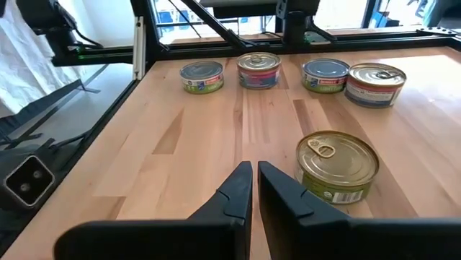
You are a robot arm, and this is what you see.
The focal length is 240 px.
What's the left-right separation from the fingertips to the gold-lidded can @ x=337, y=166? No need to be exact. Write numbers in words.
Nine centimetres to the right.
